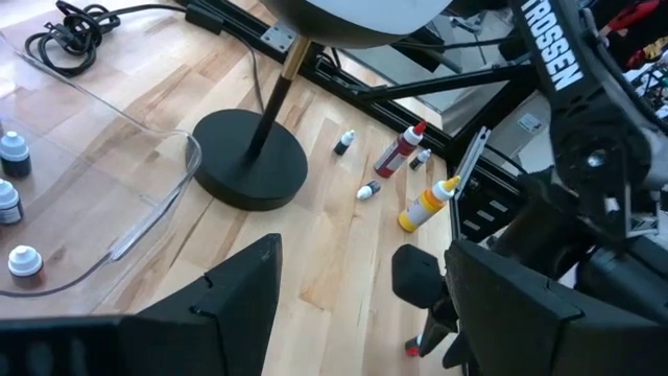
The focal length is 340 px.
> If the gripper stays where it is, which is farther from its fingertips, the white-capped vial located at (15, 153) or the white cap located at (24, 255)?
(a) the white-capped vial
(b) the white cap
(a) the white-capped vial
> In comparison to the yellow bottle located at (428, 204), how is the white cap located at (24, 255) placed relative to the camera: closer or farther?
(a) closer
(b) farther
(a) closer
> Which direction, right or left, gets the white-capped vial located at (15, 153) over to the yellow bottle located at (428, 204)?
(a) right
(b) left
(a) right
